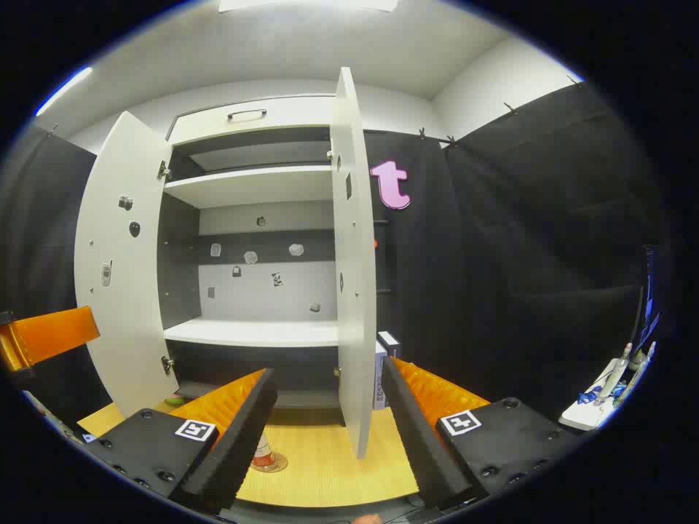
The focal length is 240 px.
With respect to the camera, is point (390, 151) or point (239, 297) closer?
point (239, 297)

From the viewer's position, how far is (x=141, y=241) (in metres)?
0.38

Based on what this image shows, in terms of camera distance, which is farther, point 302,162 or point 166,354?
point 302,162

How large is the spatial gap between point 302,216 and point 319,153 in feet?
0.86

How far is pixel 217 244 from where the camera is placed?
0.72 m

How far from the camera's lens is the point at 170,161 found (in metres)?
0.46

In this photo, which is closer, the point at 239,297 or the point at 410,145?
the point at 239,297

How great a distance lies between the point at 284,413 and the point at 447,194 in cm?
127.3

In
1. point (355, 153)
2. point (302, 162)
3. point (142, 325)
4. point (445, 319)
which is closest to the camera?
point (355, 153)

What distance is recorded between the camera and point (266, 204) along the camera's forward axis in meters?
0.76

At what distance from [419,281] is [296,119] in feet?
2.86

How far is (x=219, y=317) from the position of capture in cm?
67.7

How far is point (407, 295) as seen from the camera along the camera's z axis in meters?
1.02

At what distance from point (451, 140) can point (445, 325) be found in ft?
3.82

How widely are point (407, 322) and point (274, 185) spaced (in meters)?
0.84

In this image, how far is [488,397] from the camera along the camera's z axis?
0.81m

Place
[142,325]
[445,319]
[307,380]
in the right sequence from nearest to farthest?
[142,325]
[307,380]
[445,319]

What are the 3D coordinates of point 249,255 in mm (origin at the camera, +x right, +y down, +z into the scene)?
(-343, -26, 747)

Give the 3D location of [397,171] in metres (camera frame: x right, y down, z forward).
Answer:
(0.248, -0.504, 1.055)

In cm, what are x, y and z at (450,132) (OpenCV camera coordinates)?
(67.1, -93.2, 117.5)

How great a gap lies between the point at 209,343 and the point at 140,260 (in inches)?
11.05

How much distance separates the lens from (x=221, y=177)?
492mm

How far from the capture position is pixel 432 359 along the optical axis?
40.23 inches
